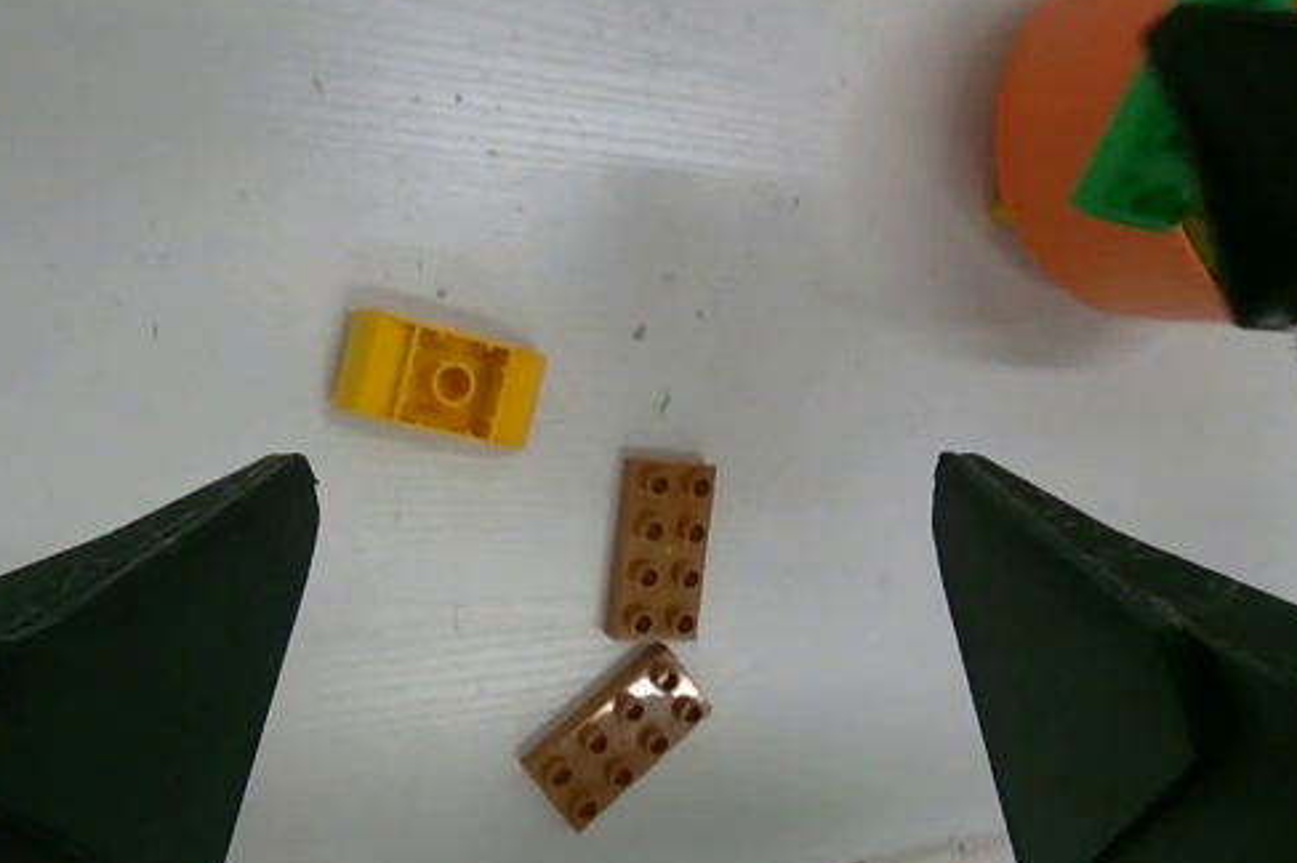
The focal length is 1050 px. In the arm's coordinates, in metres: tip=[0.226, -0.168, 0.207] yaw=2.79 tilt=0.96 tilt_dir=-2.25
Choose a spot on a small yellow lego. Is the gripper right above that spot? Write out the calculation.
Small yellow lego: pixel (411, 374)
Spot straight below the gripper: (393, 417)
Gap right in the image: about 0.007 m
Gap up in the image: about 0.013 m
Image right, in the arm's axes = (cos(yaw), sin(yaw)) = (cos(2.79), sin(2.79)) = (-0.939, 0.344)
Image up, in the arm's axes = (-sin(yaw), cos(yaw)) = (-0.344, -0.939)
Move = gap right * image right + gap up * image up = 0.007 * (-0.939, 0.344) + 0.013 * (-0.344, -0.939) = (-0.011, -0.010) m
New position = tip + move = (0.226, -0.168) + (-0.011, -0.010) = (0.215, -0.178) m
Distance to move = sqrt((-0.011)^2 + (-0.010)^2) = 0.015 m
Lined up (within 0.02 m)? 0.015 < 0.02, so yes
